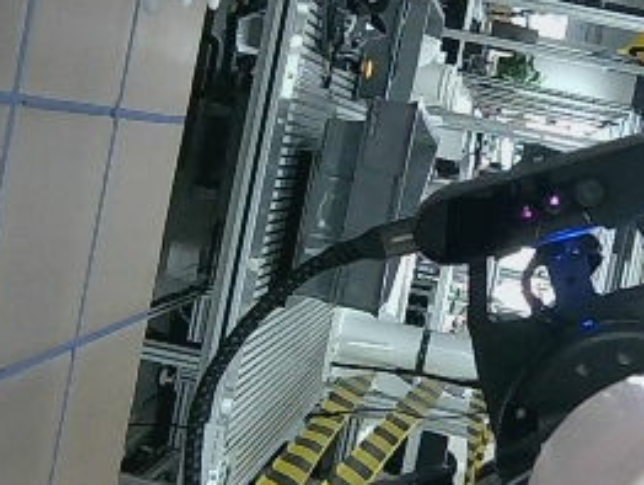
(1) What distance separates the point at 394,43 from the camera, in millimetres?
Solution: Roughly 2547 mm.
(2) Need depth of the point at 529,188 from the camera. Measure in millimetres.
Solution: The point at 529,188 sits about 338 mm away.
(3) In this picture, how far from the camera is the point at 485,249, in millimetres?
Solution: 340 mm.
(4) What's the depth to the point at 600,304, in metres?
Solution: I'd say 0.32 m.
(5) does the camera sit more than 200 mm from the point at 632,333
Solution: yes
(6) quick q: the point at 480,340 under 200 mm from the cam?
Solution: no
